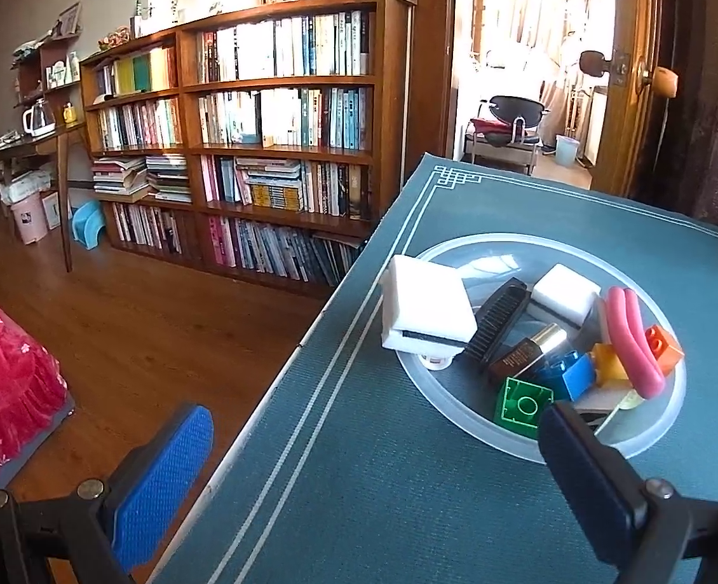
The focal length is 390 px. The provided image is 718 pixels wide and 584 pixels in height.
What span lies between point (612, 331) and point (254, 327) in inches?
50.26

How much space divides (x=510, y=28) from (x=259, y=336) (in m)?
4.101

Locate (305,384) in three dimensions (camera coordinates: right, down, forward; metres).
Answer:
(-0.035, 0.061, 0.252)

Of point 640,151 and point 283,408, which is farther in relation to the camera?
point 640,151

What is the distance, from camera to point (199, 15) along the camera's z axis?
4.002ft

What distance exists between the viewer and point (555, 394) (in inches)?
8.10

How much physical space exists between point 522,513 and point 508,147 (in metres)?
2.955

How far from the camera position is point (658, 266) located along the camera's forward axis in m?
0.359

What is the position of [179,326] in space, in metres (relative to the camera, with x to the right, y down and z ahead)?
(-0.683, 0.129, 1.369)

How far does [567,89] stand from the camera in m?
3.315

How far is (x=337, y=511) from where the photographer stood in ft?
0.589

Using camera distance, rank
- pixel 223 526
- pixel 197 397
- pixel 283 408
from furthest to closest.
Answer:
pixel 197 397
pixel 283 408
pixel 223 526

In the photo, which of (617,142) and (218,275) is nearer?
(617,142)

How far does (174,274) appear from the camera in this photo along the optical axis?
1660 millimetres

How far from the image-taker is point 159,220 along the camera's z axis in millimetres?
1693

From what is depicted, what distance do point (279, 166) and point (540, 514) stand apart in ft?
4.446

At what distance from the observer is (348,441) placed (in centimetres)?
21.5

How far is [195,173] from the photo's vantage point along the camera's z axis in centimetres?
144.3

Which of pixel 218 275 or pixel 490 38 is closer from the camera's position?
pixel 218 275

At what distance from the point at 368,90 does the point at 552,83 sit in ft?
11.569

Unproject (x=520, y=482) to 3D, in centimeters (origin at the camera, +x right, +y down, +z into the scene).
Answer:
(8.9, 10.6, 18.5)

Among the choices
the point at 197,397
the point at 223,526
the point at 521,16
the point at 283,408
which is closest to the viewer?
the point at 223,526

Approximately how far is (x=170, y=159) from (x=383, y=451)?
164.0 centimetres
